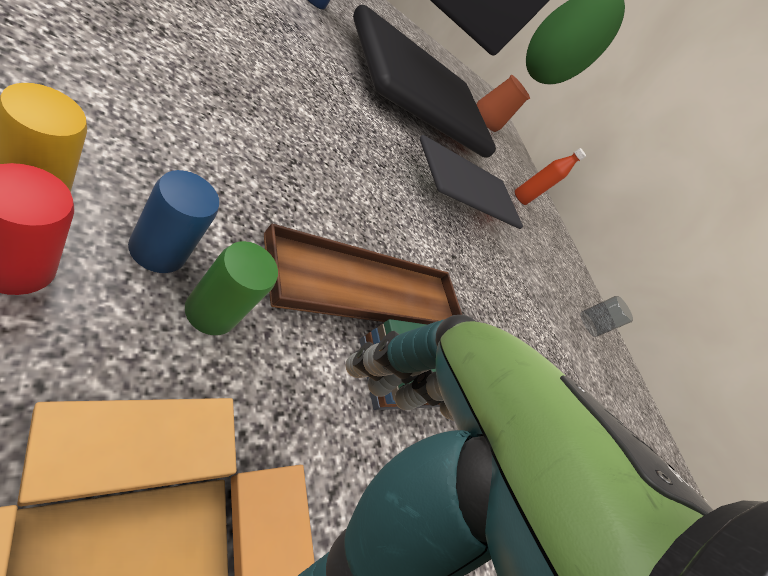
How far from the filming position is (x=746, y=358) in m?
1.18

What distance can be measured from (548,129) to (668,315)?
0.90 meters

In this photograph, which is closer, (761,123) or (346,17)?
(346,17)

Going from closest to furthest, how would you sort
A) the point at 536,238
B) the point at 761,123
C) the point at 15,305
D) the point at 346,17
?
the point at 15,305
the point at 346,17
the point at 536,238
the point at 761,123

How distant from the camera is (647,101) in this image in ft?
4.86

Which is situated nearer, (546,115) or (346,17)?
(346,17)

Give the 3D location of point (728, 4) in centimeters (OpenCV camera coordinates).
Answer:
(111.9, -92.1, 134.1)

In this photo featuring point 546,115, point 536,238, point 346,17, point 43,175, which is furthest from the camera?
point 546,115

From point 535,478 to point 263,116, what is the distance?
0.64 m

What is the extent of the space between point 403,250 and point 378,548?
59.7cm

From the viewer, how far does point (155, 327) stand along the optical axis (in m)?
0.36

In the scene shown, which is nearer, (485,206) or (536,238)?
(485,206)

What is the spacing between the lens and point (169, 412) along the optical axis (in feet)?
1.03

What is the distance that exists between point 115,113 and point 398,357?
1.504 feet

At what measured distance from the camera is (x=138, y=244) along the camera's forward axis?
368mm

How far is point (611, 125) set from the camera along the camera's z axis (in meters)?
1.56

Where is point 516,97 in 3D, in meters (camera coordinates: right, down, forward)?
(0.409, -0.588, 1.276)

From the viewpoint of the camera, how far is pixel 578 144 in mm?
1650

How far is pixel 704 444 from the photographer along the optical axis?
121.5 centimetres

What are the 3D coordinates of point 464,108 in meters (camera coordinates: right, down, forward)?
(0.203, -0.452, 1.039)

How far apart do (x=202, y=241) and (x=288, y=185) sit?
17.3 centimetres

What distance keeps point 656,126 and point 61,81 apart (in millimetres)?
1680

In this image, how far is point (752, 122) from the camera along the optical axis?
124.8 cm
